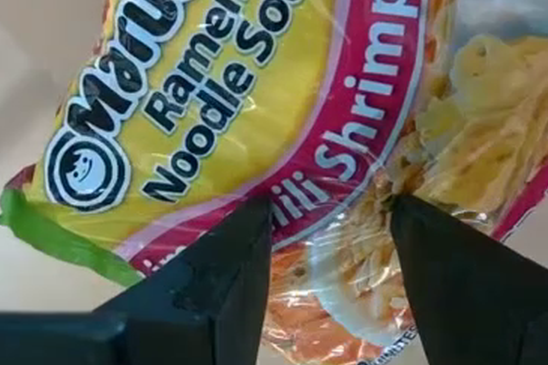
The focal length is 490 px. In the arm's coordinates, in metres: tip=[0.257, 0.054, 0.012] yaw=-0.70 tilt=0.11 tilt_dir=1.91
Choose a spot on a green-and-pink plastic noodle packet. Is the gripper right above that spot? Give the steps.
Green-and-pink plastic noodle packet: at (359, 108)
Spot straight below the gripper: (333, 212)
Offset right in the picture ≈ 0.005 m
Offset up in the picture ≈ 0.025 m
Picture right, in the arm's axes = (cos(yaw), sin(yaw)) = (cos(-0.70), sin(-0.70)) = (0.765, -0.644)
Picture up, in the arm's axes = (-sin(yaw), cos(yaw)) = (0.644, 0.765)
Move = offset right × picture right + offset up × picture up = 0.005 × (0.765, -0.644) + 0.025 × (0.644, 0.765) = (0.020, 0.016) m
Goal = tip + move = (0.257, 0.054) + (0.020, 0.016) = (0.277, 0.070) m
Length of the move = √(0.020² + 0.016²) = 0.026 m
Lined up (within 0.02 m)? 0.026 ≥ 0.02, so no
